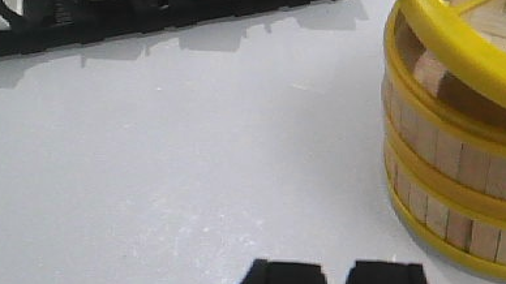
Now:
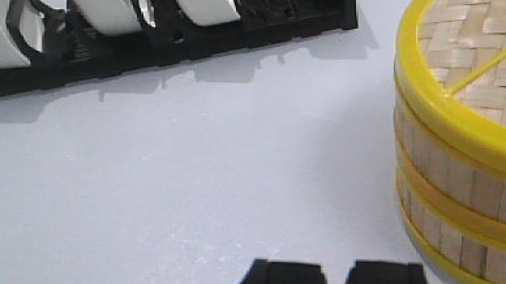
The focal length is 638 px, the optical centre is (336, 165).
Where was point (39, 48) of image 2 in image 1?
[19, 11]
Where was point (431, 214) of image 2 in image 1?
[417, 187]
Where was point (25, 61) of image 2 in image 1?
[4, 24]
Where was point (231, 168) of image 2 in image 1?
[216, 138]
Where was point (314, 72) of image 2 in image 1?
[302, 42]
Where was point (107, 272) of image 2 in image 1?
[88, 241]
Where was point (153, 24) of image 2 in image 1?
out of view
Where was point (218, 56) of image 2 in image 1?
[204, 24]
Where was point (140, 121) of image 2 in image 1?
[123, 89]
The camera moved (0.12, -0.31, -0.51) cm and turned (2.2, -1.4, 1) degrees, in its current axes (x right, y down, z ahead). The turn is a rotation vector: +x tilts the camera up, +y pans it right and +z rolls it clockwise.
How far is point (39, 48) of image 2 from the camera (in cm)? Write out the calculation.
Match in image 1: (19, 11)
Lens distortion: small
Without the rotation = (19, 11) rotated by (-2.2, 1.4, -1) degrees = (38, 44)
Disparity in y = 44 - 48 = -4 px, too small to triangulate
Estimated depth ≈ 65.2 cm
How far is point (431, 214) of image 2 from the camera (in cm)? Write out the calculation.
Match in image 1: (417, 187)
Lens distortion: small
Without the rotation = (417, 187) rotated by (-2.2, 1.4, -1) degrees = (434, 210)
Disparity in y = 210 - 214 = -4 px, too small to triangulate
Estimated depth ≈ 42.7 cm
